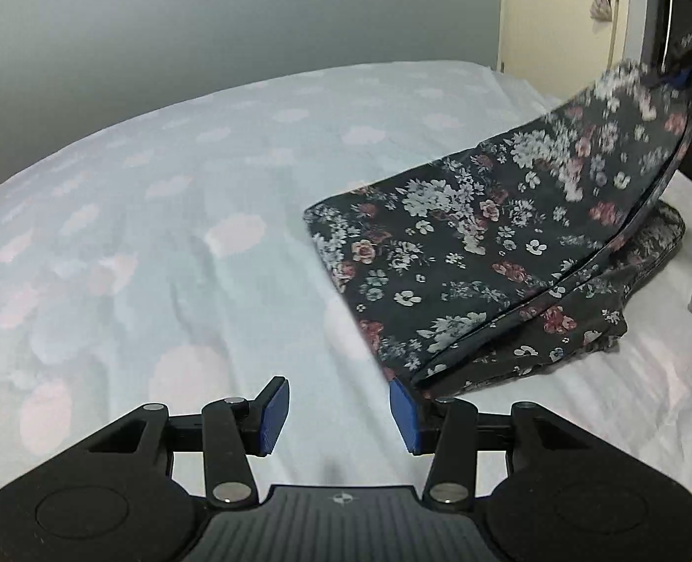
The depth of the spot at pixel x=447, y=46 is 1581mm.
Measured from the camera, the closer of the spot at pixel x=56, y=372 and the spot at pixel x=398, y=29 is the spot at pixel x=56, y=372.
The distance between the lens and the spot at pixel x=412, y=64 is 884mm.
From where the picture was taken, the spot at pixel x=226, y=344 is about 253mm away.
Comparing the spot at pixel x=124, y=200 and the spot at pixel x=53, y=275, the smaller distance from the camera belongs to the spot at pixel x=53, y=275.
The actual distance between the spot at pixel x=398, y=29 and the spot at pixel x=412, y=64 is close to 851mm.
